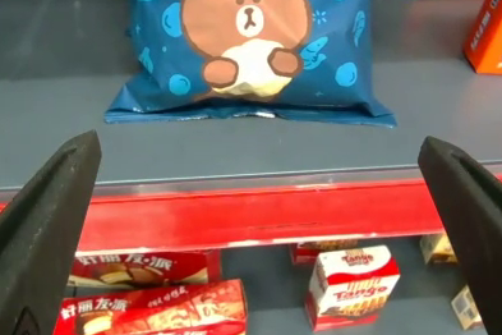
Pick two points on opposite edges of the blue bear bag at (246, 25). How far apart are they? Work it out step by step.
True size ≈ 15.8 cm
Edge pixels: (130, 25), (369, 27)
Apparent size = √((369 − 130)² + (27 − 25)²) = 239 px
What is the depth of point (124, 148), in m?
0.281
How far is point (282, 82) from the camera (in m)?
0.269
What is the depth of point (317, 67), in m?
0.267
